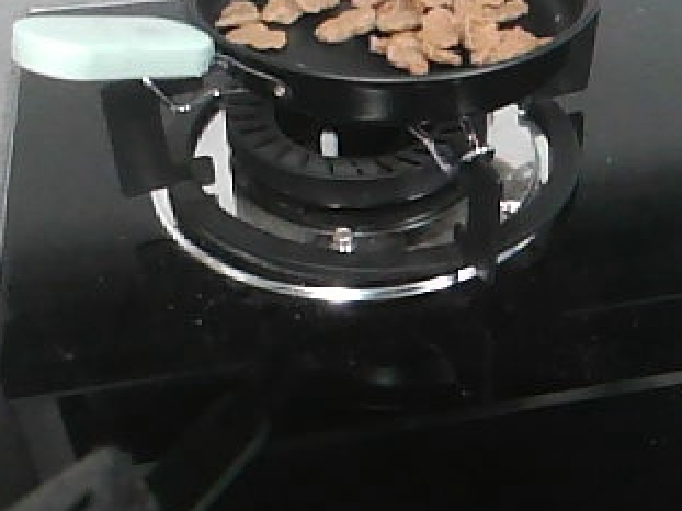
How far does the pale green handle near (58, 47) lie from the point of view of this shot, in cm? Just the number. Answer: 31.5
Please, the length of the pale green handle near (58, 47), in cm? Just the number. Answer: 6.3
